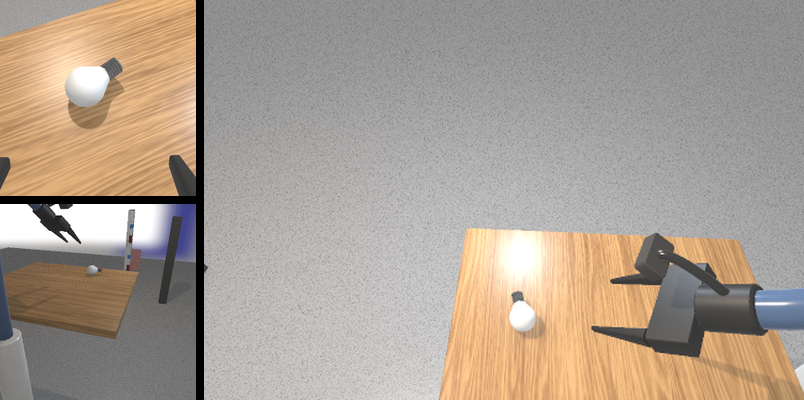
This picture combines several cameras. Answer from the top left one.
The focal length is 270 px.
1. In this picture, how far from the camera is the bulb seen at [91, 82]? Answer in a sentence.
The bulb seen at [91, 82] appears at a camera distance of 13.7 in.
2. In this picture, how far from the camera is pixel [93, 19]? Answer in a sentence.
Pixel [93, 19] appears at a camera distance of 18.3 in.
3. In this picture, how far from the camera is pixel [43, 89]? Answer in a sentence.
Pixel [43, 89] appears at a camera distance of 15.8 in.
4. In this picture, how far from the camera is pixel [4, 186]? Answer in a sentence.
Pixel [4, 186] appears at a camera distance of 13.4 in.
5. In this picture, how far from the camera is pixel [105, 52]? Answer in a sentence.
Pixel [105, 52] appears at a camera distance of 17.1 in.
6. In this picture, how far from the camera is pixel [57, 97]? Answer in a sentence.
Pixel [57, 97] appears at a camera distance of 15.7 in.
